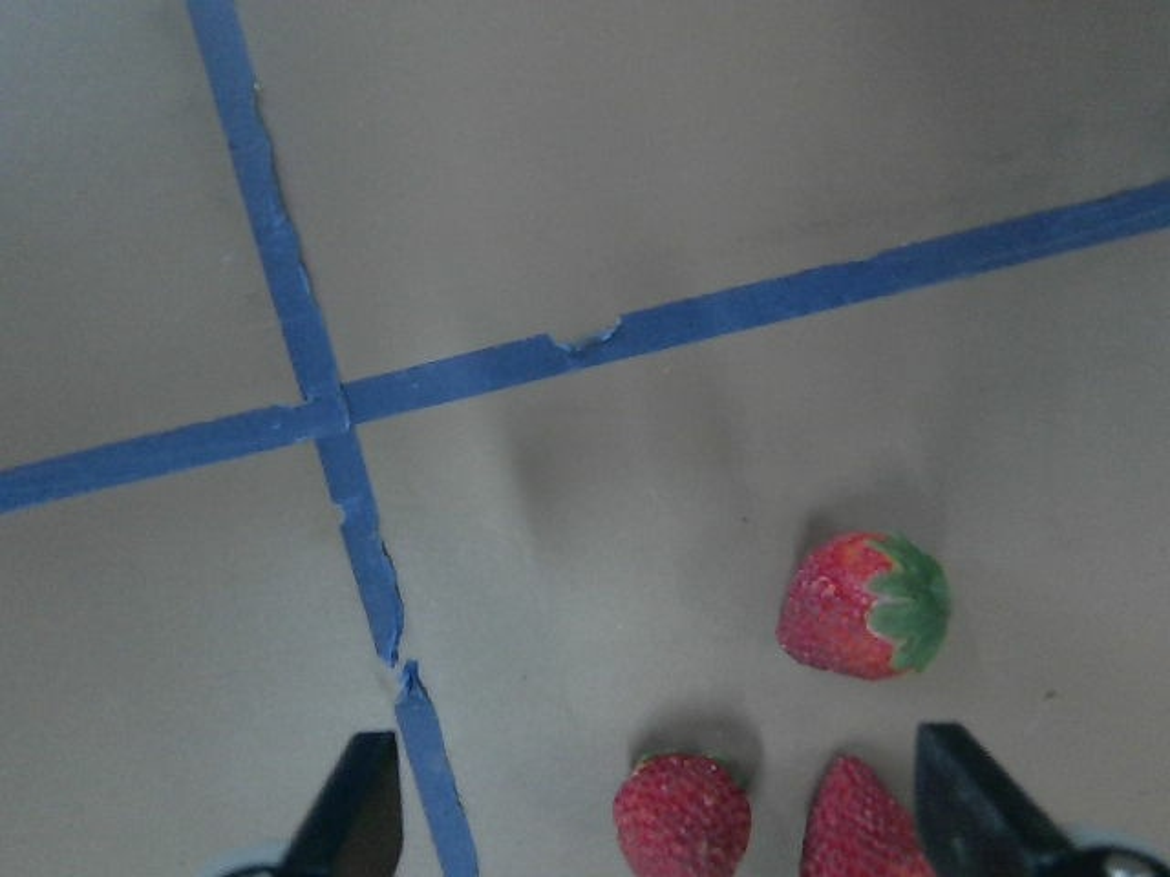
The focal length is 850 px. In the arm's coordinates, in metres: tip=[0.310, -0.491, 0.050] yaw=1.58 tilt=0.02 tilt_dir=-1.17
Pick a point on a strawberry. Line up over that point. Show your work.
Strawberry: at (867, 603)
Going straight down, the gripper lands at: (643, 659)
Gap right in the picture ≈ 0.044 m
Gap up in the picture ≈ 0.023 m
Picture right, in the arm's axes = (cos(yaw), sin(yaw)) = (cos(1.58), sin(1.58)) = (-0.009, 1.000)
Picture up, in the arm's axes = (-sin(yaw), cos(yaw)) = (-1.000, -0.009)
Move = gap right × picture right + gap up × picture up = 0.044 × (-0.009, 1.000) + 0.023 × (-1.000, -0.009) = (-0.023, 0.044) m
New position = tip + move = (0.310, -0.491) + (-0.023, 0.044) = (0.287, -0.447) m
Distance to move = √((-0.023)² + 0.044²) = 0.050 m
Lined up before the move (within 0.02 m)? 0.050 ≥ 0.02, so no
